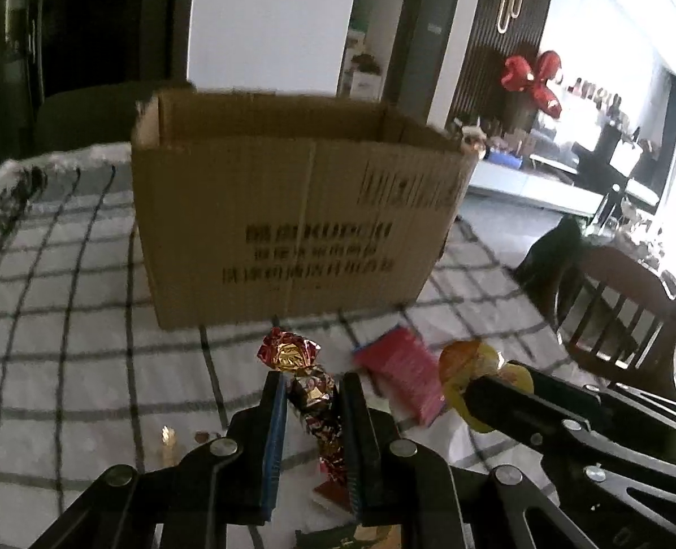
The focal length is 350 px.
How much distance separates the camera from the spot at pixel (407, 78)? 284.8 cm
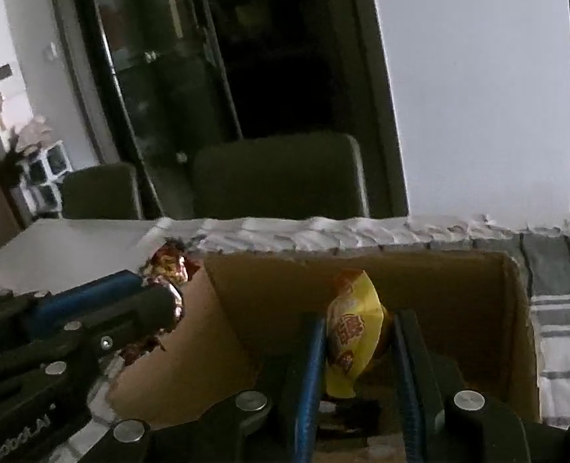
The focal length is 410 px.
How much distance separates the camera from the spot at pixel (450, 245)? 49.0 cm
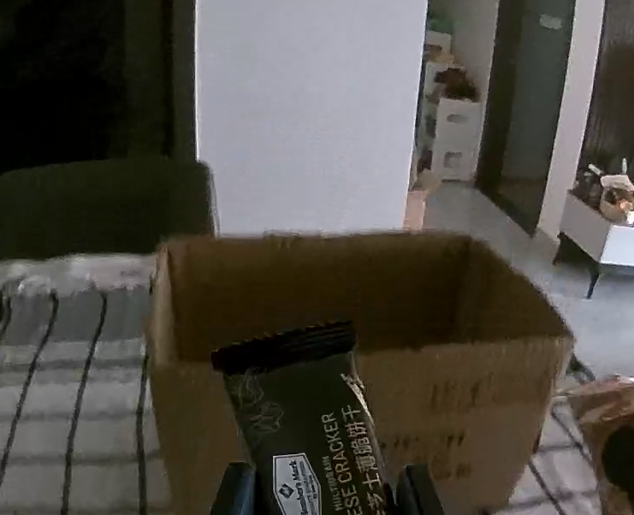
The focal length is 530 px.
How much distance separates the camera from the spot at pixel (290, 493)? 10.9 cm
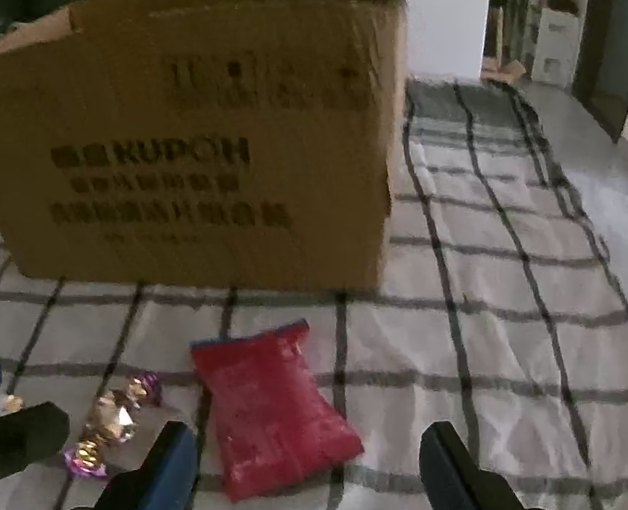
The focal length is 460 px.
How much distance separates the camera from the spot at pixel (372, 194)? 19.9 cm
